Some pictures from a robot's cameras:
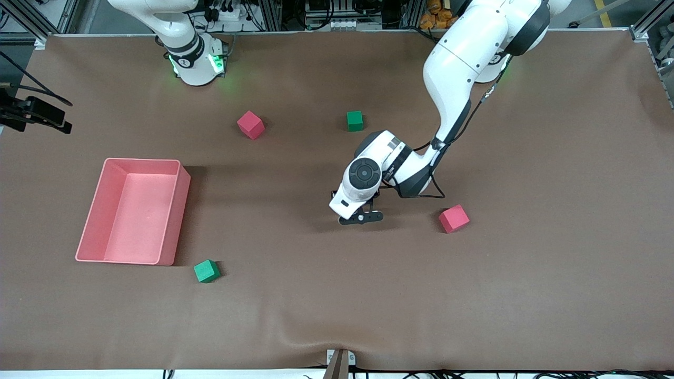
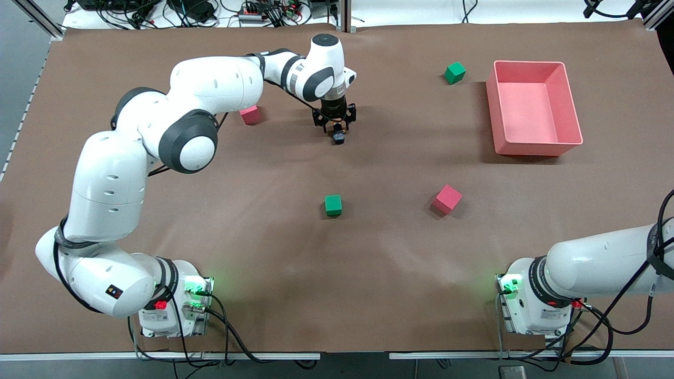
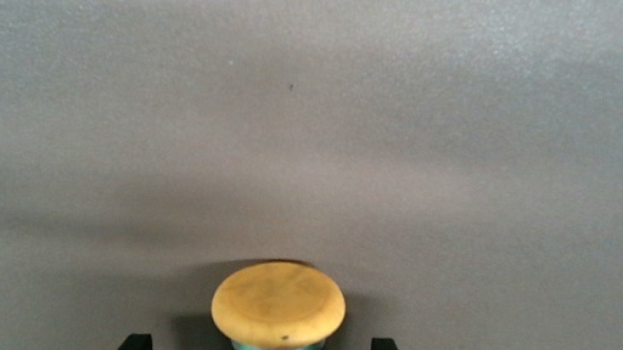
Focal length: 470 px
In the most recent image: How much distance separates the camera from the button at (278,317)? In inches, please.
5.1 inches or so.

